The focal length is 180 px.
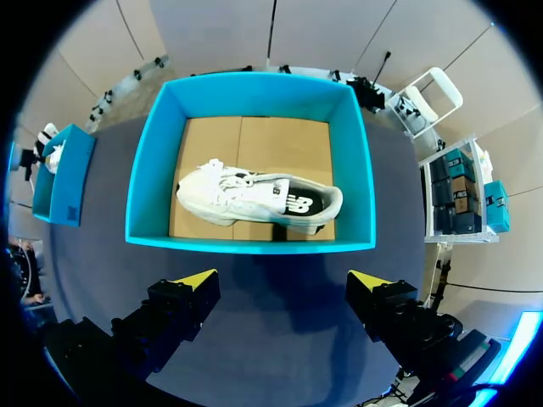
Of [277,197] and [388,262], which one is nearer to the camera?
[277,197]

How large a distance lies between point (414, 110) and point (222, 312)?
2.474 meters

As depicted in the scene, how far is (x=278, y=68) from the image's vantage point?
1286mm

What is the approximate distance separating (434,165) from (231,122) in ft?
5.749

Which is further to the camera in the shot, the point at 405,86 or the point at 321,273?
the point at 405,86

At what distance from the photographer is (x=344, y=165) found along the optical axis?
0.326 m

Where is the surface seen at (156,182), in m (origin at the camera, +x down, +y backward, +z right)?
(-0.048, -0.268, -0.235)

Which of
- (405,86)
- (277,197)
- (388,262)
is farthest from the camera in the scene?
(405,86)

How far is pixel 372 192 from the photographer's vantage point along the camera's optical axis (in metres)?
0.245

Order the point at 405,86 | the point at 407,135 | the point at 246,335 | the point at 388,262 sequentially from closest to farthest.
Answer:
the point at 246,335, the point at 388,262, the point at 407,135, the point at 405,86

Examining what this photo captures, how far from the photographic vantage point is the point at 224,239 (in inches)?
13.17

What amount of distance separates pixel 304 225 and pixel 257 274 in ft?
0.486

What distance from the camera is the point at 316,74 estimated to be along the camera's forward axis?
4.466ft

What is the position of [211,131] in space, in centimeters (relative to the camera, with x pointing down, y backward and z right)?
(-17.6, -36.1, -16.5)

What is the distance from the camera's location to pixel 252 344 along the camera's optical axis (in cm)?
31.2

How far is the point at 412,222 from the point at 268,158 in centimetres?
42.2

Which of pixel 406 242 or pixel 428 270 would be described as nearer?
pixel 406 242

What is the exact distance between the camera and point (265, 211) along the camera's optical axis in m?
0.256

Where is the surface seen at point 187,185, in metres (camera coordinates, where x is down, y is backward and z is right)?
(-0.041, -0.278, -0.168)

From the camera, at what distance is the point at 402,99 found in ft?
4.631

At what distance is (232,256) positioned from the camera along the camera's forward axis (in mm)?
338

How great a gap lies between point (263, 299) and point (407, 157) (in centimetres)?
55.6

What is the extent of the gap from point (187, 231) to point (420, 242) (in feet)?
1.979
